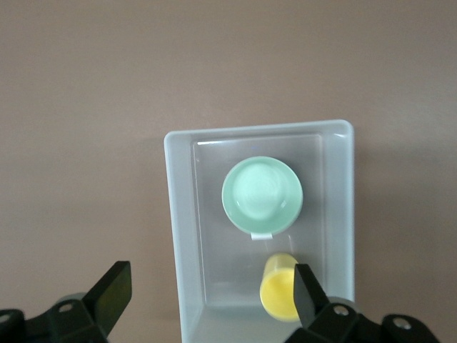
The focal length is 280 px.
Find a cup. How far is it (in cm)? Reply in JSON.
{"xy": [276, 286], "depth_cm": 40.5}
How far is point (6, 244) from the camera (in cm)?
51.7
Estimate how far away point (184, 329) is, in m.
0.400
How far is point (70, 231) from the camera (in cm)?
50.3
